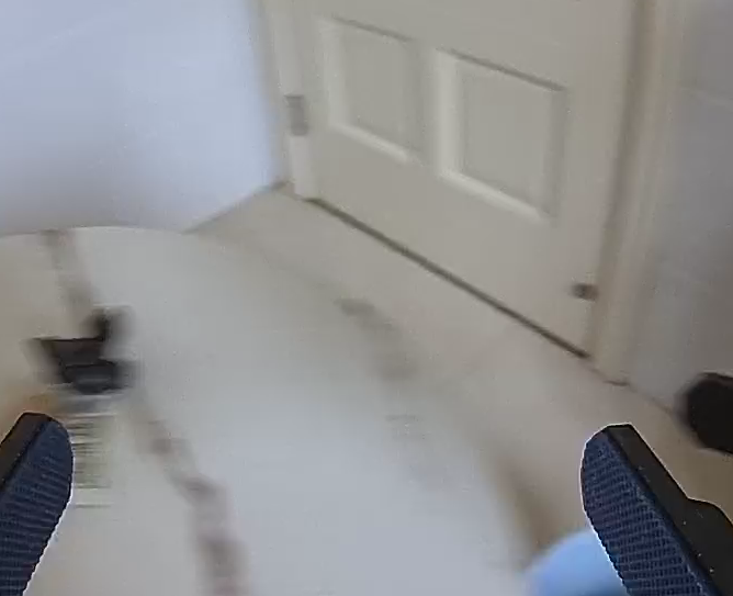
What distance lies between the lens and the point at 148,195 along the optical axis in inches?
57.67

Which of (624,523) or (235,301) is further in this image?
(235,301)

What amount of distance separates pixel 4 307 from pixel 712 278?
0.899 metres

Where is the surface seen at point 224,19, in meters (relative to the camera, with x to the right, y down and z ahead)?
(-0.306, -0.602, 1.401)

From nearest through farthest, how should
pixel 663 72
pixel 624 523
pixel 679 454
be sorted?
pixel 624 523 → pixel 663 72 → pixel 679 454

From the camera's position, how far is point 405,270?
57.12 inches

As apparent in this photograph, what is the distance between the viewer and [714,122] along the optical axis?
79.8 cm

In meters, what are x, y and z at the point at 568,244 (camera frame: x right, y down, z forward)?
(0.333, -0.084, 1.110)

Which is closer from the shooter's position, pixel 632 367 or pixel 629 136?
pixel 629 136

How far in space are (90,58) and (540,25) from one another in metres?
0.851

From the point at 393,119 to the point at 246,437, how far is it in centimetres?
105.9

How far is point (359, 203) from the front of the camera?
1.501 meters

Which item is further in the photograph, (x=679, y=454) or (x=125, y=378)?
(x=679, y=454)

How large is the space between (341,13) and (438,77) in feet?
0.808

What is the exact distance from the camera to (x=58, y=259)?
420 millimetres

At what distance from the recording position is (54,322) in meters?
0.376

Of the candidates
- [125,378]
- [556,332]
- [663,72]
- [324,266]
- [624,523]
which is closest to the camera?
[624,523]

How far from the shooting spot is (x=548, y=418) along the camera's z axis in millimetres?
1139

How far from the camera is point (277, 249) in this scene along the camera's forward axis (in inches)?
59.85

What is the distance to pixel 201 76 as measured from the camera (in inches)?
56.15

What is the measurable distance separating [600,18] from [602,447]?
883mm

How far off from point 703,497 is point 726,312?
0.302 m

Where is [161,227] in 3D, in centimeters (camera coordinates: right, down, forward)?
(-46.3, -15.5, 152.4)
